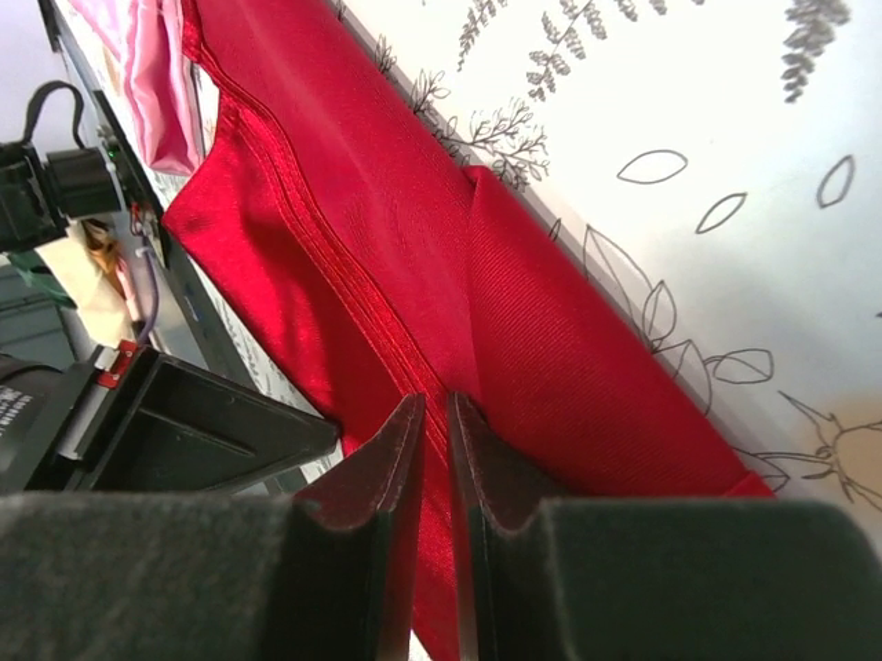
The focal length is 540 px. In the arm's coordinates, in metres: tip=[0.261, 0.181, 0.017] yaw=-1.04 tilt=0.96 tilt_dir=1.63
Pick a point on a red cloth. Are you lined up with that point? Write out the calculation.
Red cloth: pixel (387, 271)
Where the gripper would land if lowered straight down: (446, 401)
Offset right in the picture ≈ -0.025 m
Offset up in the picture ≈ 0.031 m
Picture right, in the arm's axes = (cos(yaw), sin(yaw)) = (cos(-1.04), sin(-1.04)) = (0.506, -0.862)
Picture up, in the arm's axes = (-sin(yaw), cos(yaw)) = (0.862, 0.506)
Move = offset right · picture right + offset up · picture up = -0.025 · (0.506, -0.862) + 0.031 · (0.862, 0.506) = (0.014, 0.037) m
New position = tip + move = (0.261, 0.181) + (0.014, 0.037) = (0.275, 0.218) m
Distance to move = √(0.014² + 0.037²) = 0.040 m
Lined up (within 0.02 m)? 0.040 ≥ 0.02, so no
